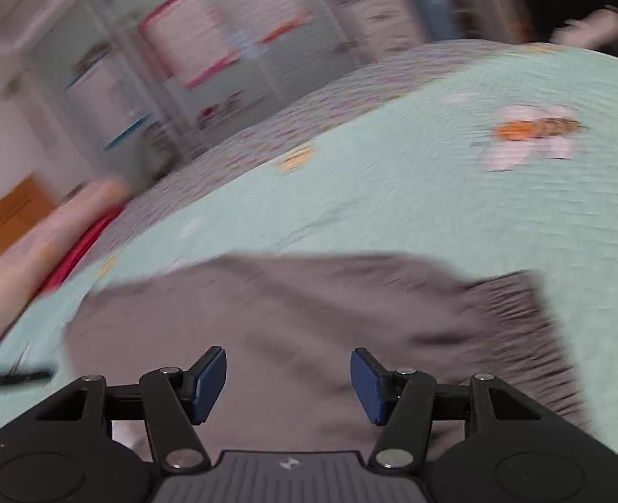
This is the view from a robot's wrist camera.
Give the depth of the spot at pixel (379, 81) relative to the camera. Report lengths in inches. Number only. 39.3
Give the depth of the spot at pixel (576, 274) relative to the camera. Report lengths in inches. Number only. 7.7
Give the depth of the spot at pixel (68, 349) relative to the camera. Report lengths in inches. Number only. 20.3
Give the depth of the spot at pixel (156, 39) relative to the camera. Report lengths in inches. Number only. 78.3
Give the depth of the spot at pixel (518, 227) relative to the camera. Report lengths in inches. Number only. 10.3
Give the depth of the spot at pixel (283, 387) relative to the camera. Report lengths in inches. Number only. 9.0
